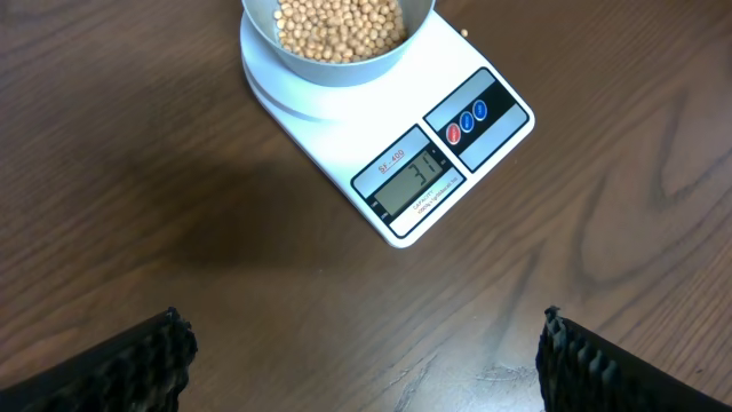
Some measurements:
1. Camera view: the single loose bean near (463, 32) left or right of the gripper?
For the single loose bean near (463, 32), it's right.
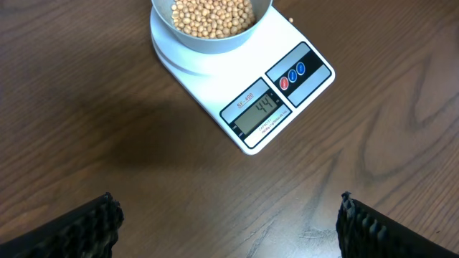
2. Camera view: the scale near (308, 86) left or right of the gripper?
For the scale near (308, 86), it's right.
